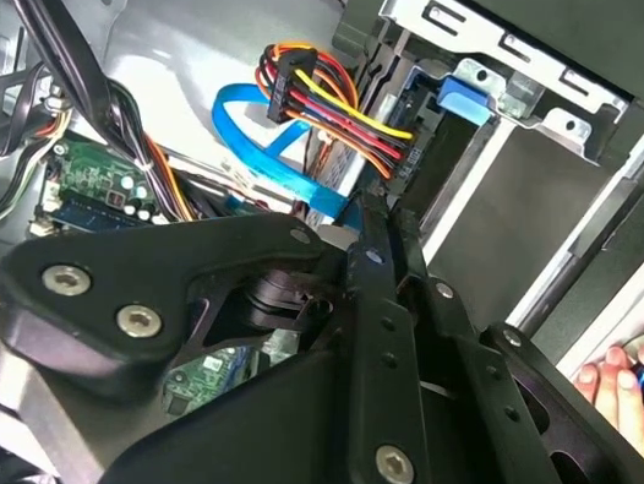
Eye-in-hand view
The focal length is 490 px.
viewer distance to the spot at (511, 309): 18.6 cm
viewer distance to the spot at (546, 423): 10.2 cm
viewer distance to the spot at (230, 167): 27.3 cm
viewer distance to the spot at (16, 288): 6.9 cm
viewer distance to the spot at (415, 92): 16.4 cm
viewer distance to the spot at (189, 120): 31.7 cm
the spot at (224, 180) camera range: 27.6 cm
